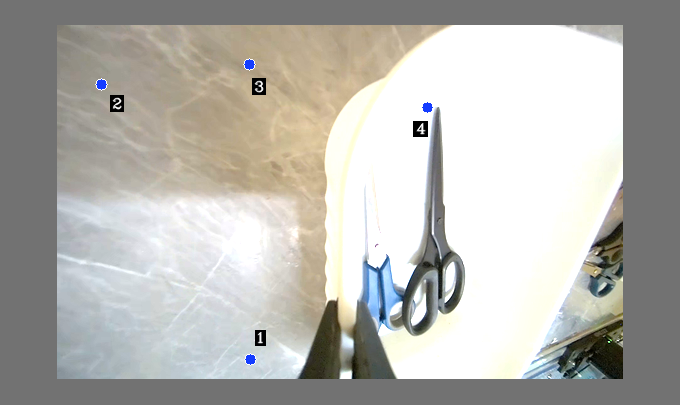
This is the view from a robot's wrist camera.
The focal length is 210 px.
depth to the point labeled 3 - 0.10 m
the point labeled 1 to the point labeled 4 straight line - 0.21 m
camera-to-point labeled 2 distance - 0.08 m
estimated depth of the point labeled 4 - 0.12 m
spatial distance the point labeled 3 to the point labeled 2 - 0.06 m
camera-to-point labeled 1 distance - 0.17 m
